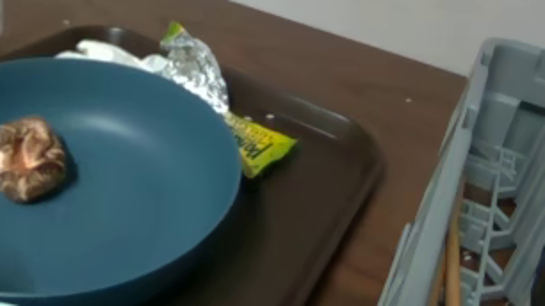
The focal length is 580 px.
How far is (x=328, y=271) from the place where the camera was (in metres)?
0.347

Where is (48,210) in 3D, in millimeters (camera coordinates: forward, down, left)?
(335, 33, 130)

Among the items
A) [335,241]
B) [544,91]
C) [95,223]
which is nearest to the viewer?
[95,223]

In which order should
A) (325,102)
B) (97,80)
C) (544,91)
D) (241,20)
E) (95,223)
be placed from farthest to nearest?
(241,20)
(325,102)
(544,91)
(97,80)
(95,223)

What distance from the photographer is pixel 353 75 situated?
56.2cm

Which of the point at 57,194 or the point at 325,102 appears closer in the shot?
the point at 57,194

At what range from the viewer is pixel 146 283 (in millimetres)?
262

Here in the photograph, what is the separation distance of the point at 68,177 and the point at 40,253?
0.063m

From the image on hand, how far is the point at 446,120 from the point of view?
52.1 centimetres

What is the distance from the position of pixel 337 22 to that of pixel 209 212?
0.366 meters

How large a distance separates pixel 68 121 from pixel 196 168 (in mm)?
101

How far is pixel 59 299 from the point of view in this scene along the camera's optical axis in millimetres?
239

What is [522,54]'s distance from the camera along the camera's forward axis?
425 mm

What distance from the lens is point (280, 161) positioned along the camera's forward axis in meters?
0.422

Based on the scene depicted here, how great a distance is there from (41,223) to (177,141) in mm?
97

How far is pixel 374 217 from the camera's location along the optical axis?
1.292 feet

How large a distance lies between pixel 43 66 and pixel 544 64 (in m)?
0.355

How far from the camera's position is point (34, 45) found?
1.537 feet

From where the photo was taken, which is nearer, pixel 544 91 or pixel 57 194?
pixel 57 194

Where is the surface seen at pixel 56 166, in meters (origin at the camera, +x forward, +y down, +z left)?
(0.337, 0.008, 0.127)

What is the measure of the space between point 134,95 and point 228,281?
14.5 centimetres

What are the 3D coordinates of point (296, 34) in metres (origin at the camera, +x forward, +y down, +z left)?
(0.615, -0.128, -0.025)

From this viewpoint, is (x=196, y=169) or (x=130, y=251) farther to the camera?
(x=196, y=169)
